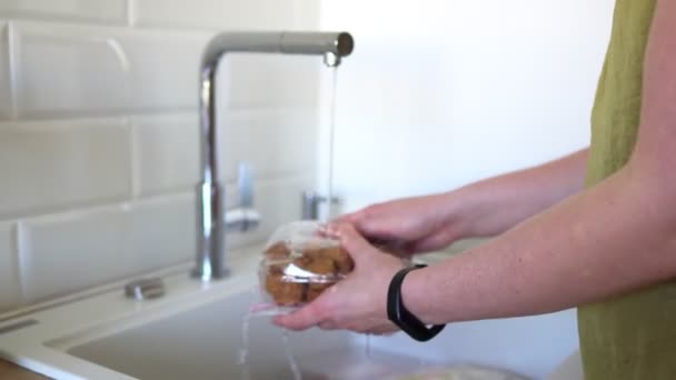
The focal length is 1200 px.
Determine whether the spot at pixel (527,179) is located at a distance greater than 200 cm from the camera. Nope
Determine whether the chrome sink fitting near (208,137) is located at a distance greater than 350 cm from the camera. Nope
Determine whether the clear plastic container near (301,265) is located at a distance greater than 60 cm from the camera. Yep
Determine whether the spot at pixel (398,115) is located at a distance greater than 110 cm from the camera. Yep
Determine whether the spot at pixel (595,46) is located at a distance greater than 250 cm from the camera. Nope
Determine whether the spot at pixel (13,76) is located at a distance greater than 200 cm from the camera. Nope
